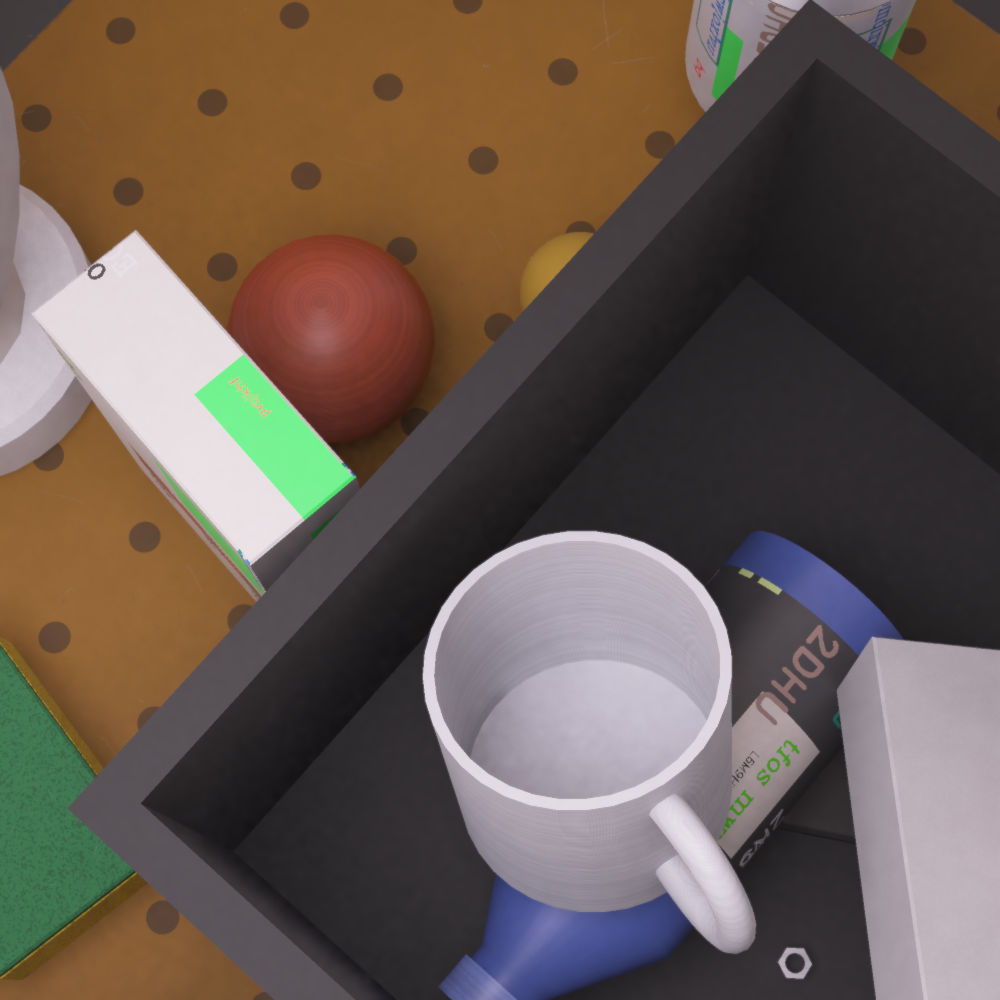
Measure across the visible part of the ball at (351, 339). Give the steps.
True span: about 6.9 cm
Opposite edges: (273, 251), (410, 405)
Apparent span = sqrt((410 - 273)^2 + (405 - 251)^2) = 206 px
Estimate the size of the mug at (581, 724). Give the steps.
True span: about 11.1 cm
Opposite edges: (564, 532), (599, 911)
Apparent span = sqrt((599 - 564)^2 + (911 - 532)^2) = 381 px
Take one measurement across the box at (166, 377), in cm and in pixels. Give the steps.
True span: about 9.8 cm
Opposite edges: (78, 275), (309, 543)
Apparent span = sqrt((309 - 78)^2 + (543 - 275)^2) = 354 px
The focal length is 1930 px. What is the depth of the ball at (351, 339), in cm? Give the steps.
Depth = focal length * true span / apparent span = 1930 * 6.9 / 206 = 64.6 cm
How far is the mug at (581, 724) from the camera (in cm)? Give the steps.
Depth = focal length * true span / apparent span = 1930 * 11.1 / 381 = 56.2 cm
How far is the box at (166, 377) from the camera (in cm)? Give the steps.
Depth = focal length * true span / apparent span = 1930 * 9.8 / 354 = 53.4 cm
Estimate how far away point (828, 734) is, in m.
0.598
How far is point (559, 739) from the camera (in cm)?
58.3
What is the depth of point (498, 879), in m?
0.599
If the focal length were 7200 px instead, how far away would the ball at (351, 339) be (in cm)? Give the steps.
Depth = focal length * true span / apparent span = 7200 * 6.9 / 206 = 241.2 cm
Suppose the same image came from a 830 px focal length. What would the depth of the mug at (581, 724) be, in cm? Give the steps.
Depth = focal length * true span / apparent span = 830 * 11.1 / 381 = 24.2 cm
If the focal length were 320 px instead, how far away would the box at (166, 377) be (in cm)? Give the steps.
Depth = focal length * true span / apparent span = 320 * 9.8 / 354 = 8.9 cm
